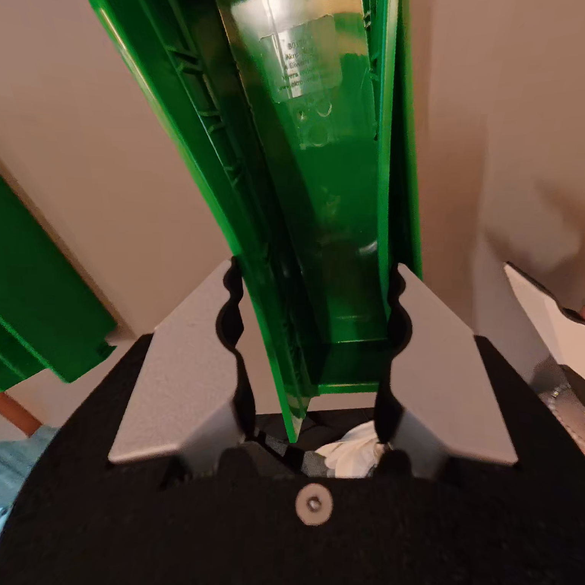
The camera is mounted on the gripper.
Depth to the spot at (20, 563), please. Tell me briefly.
Depth: 50 mm.

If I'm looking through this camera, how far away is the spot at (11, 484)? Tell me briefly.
About 2925 mm from the camera.

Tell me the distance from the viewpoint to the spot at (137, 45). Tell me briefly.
Somewhere near 109 mm.

